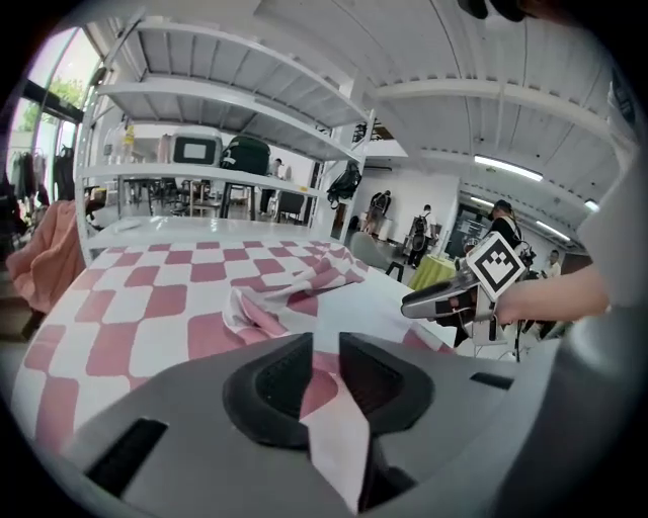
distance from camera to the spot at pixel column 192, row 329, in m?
It's 0.149 meters away.
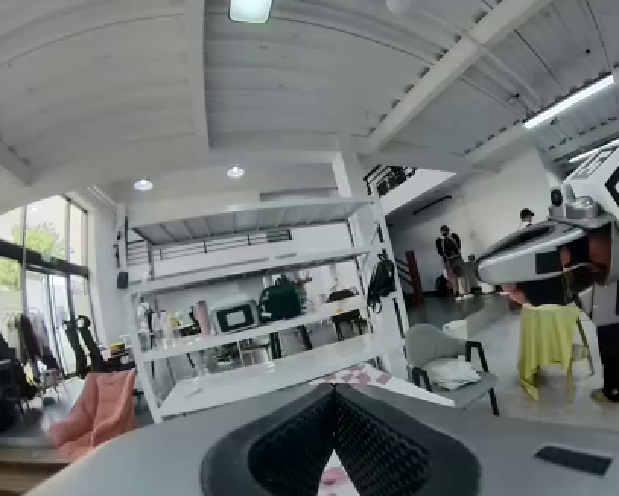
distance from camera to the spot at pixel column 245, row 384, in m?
It's 1.446 meters away.
